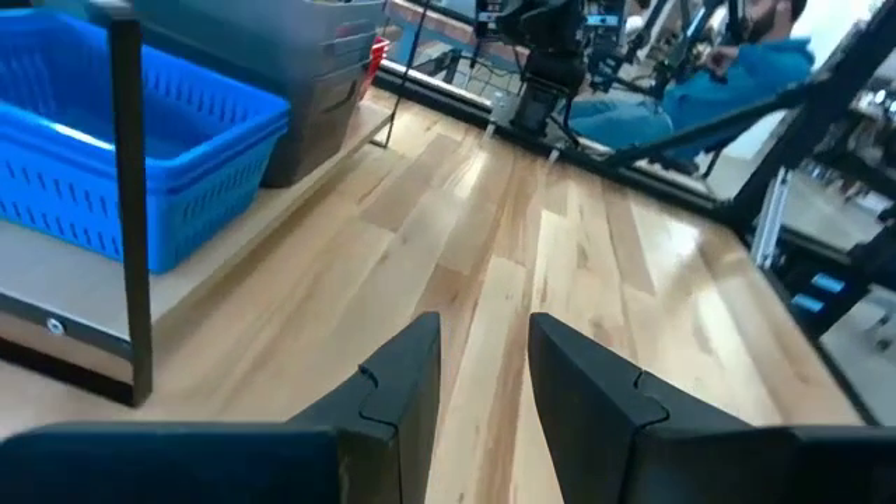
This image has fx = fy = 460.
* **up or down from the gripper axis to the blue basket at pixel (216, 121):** up
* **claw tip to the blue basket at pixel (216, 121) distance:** 244 mm
